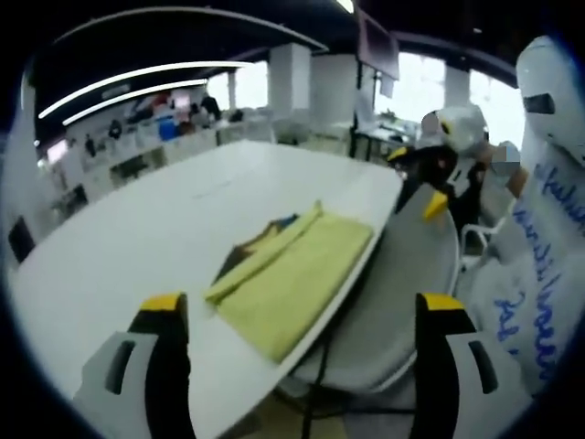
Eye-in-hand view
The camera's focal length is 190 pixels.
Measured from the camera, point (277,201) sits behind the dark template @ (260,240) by 15.2 cm.
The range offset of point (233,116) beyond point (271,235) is 236.6 cm.
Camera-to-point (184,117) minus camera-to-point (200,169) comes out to 321.0 cm.
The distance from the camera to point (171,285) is 30.5 cm.
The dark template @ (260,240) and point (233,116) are 308.9 cm apart.
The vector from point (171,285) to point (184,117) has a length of 545.5 cm.
